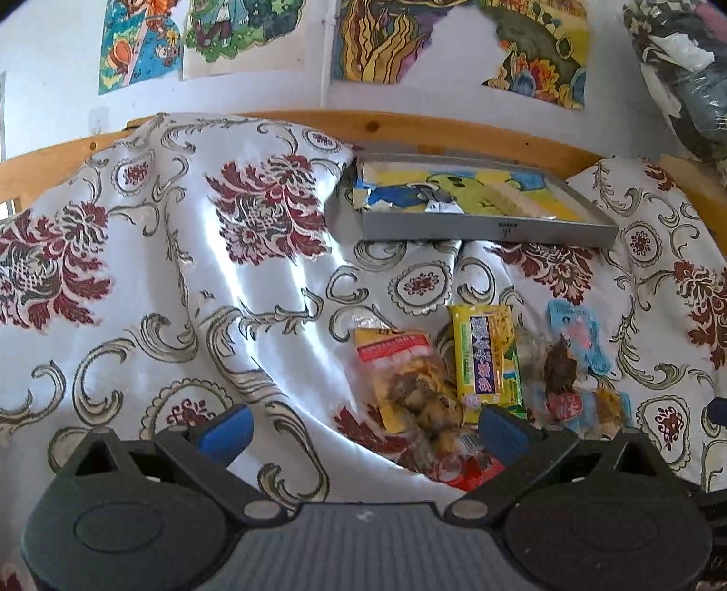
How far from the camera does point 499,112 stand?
605 mm

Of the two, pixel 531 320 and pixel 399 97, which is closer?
pixel 531 320

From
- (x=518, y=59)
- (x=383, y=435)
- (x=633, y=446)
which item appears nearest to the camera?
(x=633, y=446)

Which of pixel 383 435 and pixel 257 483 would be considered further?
pixel 383 435

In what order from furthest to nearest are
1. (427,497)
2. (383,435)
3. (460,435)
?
(383,435)
(460,435)
(427,497)

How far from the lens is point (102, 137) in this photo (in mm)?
427

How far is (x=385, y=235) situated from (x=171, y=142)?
0.956 ft

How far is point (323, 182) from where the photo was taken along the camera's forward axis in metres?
0.434

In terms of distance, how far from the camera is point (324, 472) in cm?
17.4

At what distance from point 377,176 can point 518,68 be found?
39.5 cm

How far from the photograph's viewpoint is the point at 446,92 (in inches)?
23.33

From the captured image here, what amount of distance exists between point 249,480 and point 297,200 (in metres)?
0.310

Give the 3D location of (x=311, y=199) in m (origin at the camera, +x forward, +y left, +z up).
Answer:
(0.401, 0.061, 0.113)

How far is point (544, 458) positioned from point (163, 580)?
3.31 inches

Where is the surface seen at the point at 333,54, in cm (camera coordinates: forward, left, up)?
(55.7, 5.8, 46.2)

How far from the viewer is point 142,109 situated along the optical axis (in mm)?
585

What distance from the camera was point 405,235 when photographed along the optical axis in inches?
15.56

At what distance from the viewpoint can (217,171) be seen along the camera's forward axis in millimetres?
378

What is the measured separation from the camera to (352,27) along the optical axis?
1.743 ft

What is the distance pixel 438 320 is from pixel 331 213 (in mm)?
208

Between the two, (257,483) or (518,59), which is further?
(518,59)

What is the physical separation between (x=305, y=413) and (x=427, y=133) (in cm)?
54.2

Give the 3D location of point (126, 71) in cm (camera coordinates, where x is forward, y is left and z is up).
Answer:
(53.7, 53.1, 51.8)
